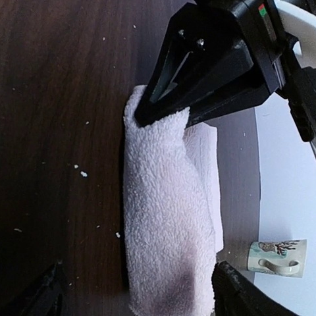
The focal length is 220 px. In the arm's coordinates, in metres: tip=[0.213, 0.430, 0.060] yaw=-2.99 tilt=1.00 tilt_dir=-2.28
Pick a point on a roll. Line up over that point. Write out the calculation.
Roll: at (167, 217)
Going straight down, the gripper lands at: (79, 256)
Offset right in the image ≈ 0.030 m
Offset up in the image ≈ 0.025 m
Image right, in the arm's axes = (cos(yaw), sin(yaw)) = (cos(-2.99), sin(-2.99)) = (-0.989, -0.151)
Image up, in the arm's axes = (-sin(yaw), cos(yaw)) = (0.151, -0.989)
Move = offset right · image right + offset up · image up = 0.030 · (-0.989, -0.151) + 0.025 · (0.151, -0.989) = (-0.026, -0.029) m
Target = tip + move = (0.213, 0.430) + (-0.026, -0.029) = (0.187, 0.401) m
Distance to move = √((-0.026)² + (-0.029)²) = 0.039 m
Lined up before moving (within 0.02 m)? 0.039 ≥ 0.02, so no
